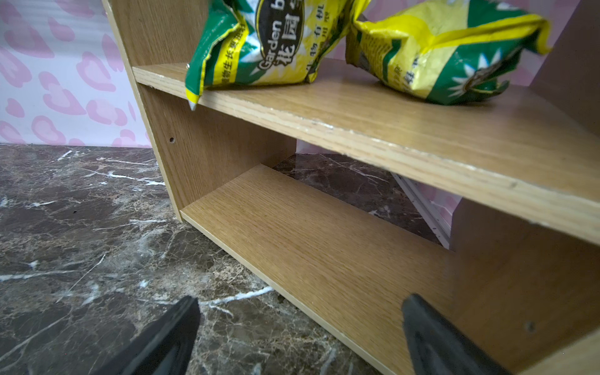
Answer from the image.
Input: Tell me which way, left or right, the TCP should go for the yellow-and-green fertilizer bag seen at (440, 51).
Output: Aligning the TCP with the yellow-and-green fertilizer bag seen at (440, 51) requires a shift to the right.
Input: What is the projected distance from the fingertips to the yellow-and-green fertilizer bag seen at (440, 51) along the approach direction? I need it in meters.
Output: The along-axis distance from the fingertips to the yellow-and-green fertilizer bag seen at (440, 51) works out to 0.074 m.
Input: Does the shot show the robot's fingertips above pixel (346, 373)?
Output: Yes.
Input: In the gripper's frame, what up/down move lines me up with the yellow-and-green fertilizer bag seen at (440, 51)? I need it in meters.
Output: For the arm to point straight at the yellow-and-green fertilizer bag seen at (440, 51), its up/down shift in the gripper's own frame is 0.099 m up.
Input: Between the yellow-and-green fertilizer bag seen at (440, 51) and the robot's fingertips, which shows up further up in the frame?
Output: In the frame, the yellow-and-green fertilizer bag seen at (440, 51) appears further up.
